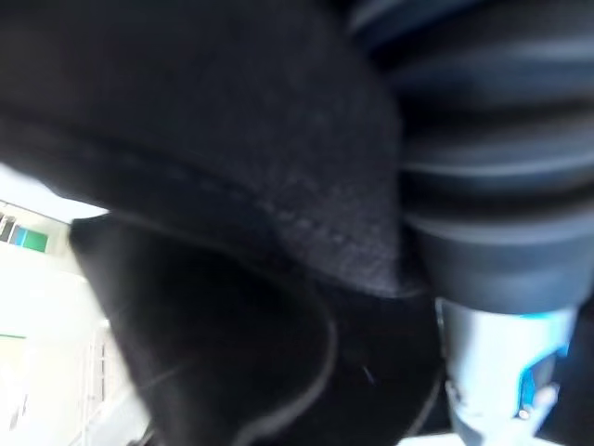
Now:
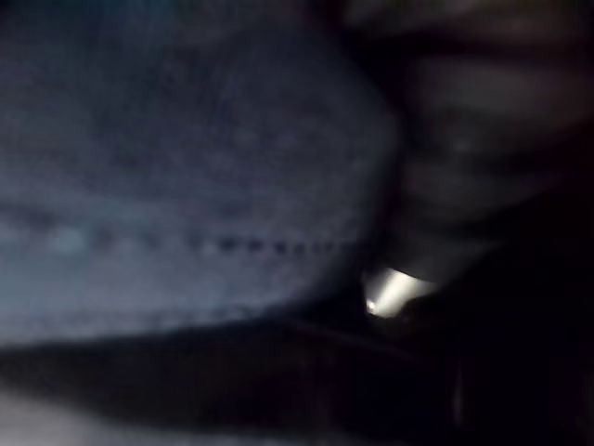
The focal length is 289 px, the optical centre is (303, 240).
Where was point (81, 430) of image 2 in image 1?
out of view
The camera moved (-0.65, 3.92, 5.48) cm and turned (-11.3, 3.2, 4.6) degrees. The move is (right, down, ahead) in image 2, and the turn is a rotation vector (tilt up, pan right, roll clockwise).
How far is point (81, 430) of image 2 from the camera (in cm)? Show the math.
In image 1: out of view, so can't triangulate
Depth by eye ≈ 3.9 cm
